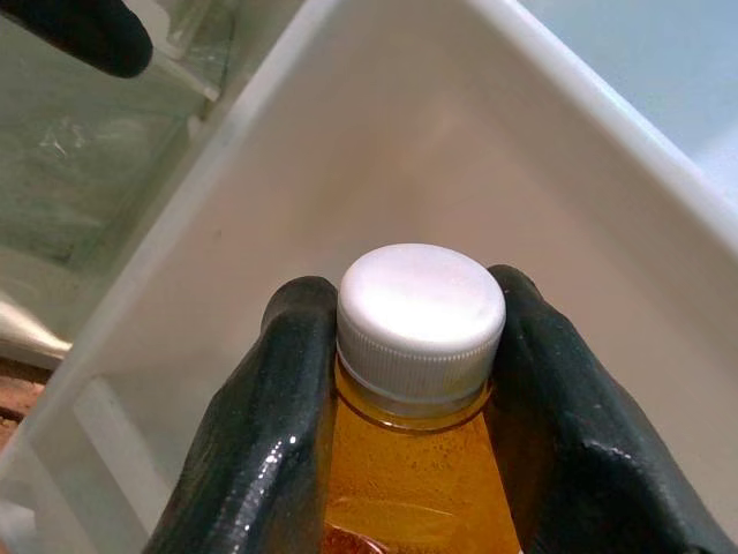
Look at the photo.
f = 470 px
> distance from camera to the spot at pixel (449, 435)? (in inches) Digits only.
2.9
> How far away from the viewer does the spot at pixel (584, 376) sit? (in inches) Digits only.
2.4
> which is deeper the spot at pixel (53, 24) or the spot at pixel (291, 365)
spot at pixel (53, 24)
> Compare the depth of the spot at pixel (569, 349) and the spot at pixel (62, 212); which is closer to the camera?
spot at pixel (569, 349)
> How much distance separates the camera from the spot at pixel (55, 492)? (in inches) Digits only.
8.0
